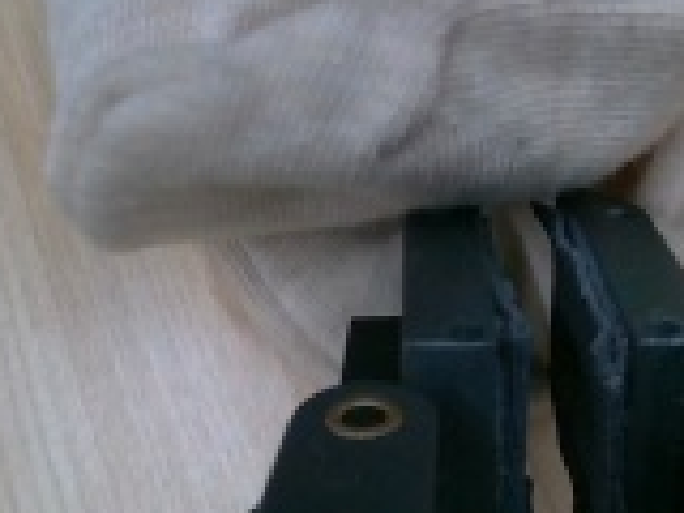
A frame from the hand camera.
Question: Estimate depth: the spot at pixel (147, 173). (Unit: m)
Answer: I'd estimate 0.094 m.

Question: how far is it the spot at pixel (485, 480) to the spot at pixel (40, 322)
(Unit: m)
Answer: I'd say 0.089 m.

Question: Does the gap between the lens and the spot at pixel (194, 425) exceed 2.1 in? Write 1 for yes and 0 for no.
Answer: 1

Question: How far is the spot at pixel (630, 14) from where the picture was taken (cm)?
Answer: The camera is 8.8 cm from the spot at pixel (630, 14).

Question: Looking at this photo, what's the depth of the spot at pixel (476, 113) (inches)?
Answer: It's 3.4 in away.

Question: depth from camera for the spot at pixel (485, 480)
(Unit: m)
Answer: Somewhere near 0.068 m.

